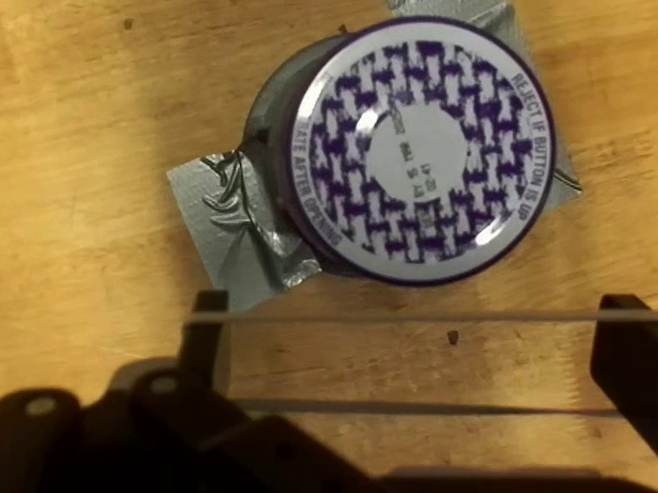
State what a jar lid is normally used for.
It is used to close a jar and keep its contents sealed.

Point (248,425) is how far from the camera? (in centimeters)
9.8

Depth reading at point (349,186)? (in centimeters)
16.9

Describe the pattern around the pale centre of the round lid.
Purple and white woven pattern

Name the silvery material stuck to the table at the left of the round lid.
Duct tape

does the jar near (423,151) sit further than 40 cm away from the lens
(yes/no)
No.

